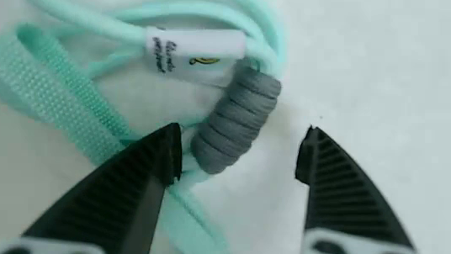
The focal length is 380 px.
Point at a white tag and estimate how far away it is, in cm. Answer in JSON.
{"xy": [202, 56], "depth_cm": 12.7}
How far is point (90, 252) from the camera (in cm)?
7.4
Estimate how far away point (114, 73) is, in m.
0.146
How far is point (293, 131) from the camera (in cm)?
14.7
